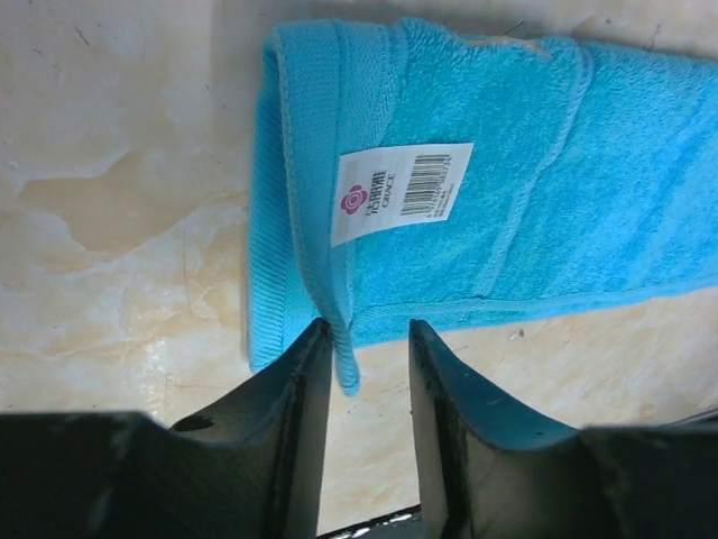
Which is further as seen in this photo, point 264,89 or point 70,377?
point 70,377

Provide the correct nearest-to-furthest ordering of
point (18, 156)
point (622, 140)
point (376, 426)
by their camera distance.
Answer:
point (18, 156) < point (622, 140) < point (376, 426)

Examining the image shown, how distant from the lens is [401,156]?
14.6 centimetres

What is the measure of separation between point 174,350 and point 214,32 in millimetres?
108

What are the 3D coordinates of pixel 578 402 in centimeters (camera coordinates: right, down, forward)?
(15.8, 9.6, 34.4)

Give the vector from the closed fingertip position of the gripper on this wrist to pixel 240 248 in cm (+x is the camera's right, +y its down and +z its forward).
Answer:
(-4.2, -2.6, 1.0)

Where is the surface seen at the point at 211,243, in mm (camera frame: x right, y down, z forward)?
(-46, -8, 154)

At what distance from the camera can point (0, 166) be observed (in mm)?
119

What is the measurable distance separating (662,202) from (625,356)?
0.148 m

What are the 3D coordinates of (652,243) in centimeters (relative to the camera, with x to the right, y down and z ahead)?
(14.8, -1.3, 23.9)

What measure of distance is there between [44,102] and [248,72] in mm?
49

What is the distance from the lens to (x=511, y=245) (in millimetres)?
198

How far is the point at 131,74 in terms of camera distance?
118 mm

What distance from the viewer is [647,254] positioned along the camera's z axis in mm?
244

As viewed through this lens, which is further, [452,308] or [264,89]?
[452,308]

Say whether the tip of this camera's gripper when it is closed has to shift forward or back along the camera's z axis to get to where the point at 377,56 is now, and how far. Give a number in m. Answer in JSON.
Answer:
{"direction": "back", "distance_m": 0.028}

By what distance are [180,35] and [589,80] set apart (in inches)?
4.84

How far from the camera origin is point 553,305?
24.3cm

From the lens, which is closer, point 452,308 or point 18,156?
point 18,156

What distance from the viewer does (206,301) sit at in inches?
6.57

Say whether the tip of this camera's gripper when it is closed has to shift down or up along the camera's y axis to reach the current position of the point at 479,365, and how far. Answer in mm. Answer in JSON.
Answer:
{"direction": "down", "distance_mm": 33}

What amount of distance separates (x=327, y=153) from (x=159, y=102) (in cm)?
4.4

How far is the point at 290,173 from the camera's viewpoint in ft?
0.417

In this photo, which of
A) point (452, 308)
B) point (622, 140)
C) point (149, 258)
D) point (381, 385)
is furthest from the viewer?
point (381, 385)

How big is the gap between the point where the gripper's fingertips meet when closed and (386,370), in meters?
0.084

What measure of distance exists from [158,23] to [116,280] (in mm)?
76

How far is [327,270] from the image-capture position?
15.4cm
